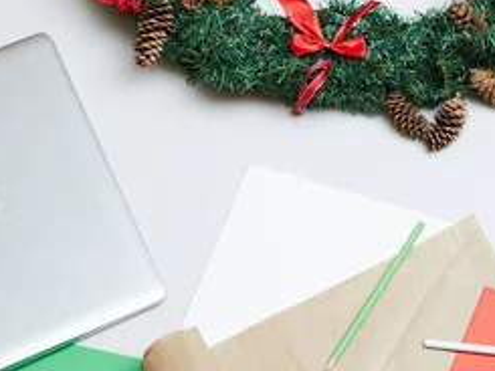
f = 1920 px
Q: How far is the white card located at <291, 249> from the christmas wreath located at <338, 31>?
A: 0.7 ft
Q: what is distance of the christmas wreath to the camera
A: 6.4 ft
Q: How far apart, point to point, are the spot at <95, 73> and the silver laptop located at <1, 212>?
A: 0.6 ft
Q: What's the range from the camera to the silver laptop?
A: 6.2 ft
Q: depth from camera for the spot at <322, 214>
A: 6.3 ft
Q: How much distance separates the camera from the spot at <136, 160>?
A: 6.4 ft
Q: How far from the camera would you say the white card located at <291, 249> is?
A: 6.2 ft
